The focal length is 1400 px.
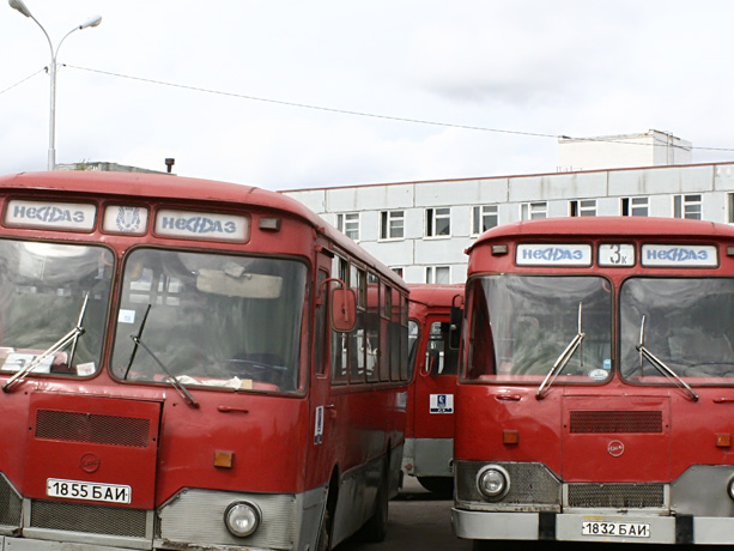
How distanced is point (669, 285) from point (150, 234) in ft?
15.1

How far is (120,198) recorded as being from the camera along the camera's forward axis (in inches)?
361

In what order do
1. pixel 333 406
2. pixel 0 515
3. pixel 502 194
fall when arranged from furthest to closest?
pixel 502 194 > pixel 333 406 > pixel 0 515

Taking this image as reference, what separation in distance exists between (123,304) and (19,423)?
3.27 feet

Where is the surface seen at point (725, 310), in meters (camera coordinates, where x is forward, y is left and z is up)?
(11.42, -2.91, -0.29)

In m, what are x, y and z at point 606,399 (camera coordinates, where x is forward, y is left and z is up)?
(11.29, -1.93, -1.00)

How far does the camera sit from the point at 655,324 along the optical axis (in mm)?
11444

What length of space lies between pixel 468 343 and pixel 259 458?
347cm

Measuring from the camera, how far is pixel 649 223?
1171 centimetres

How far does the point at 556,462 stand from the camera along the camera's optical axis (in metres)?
11.2

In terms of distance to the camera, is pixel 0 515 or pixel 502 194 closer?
pixel 0 515

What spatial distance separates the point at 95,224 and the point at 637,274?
4685 millimetres

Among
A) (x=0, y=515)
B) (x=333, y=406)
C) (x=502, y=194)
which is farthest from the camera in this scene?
(x=502, y=194)

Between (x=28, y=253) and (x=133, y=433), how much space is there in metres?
1.41

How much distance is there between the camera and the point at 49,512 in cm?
870

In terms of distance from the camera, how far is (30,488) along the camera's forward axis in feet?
28.5

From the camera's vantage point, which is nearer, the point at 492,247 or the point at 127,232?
the point at 127,232

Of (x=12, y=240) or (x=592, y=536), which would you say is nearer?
(x=12, y=240)

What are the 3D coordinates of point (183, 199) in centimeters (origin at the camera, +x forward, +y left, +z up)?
(912, 120, 50)

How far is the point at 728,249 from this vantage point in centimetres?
1152

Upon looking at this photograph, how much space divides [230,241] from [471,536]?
353 centimetres

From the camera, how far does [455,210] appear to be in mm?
66430

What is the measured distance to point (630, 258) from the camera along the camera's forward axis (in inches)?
456
